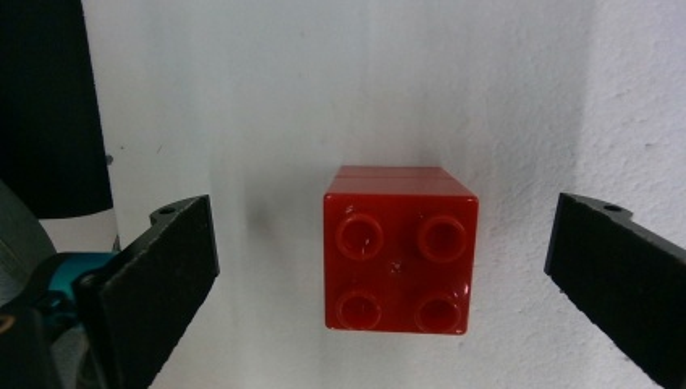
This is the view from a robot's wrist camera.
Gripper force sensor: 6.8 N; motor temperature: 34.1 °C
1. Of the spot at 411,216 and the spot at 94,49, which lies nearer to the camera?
the spot at 411,216
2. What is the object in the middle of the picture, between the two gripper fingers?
It is a toy building brick with four round studs.
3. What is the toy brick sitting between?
The toy brick is between the two fingers of the gripper.
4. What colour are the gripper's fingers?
The gripper's fingers are black.
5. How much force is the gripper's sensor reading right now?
The gripper force sensor is reading 6.8 N.
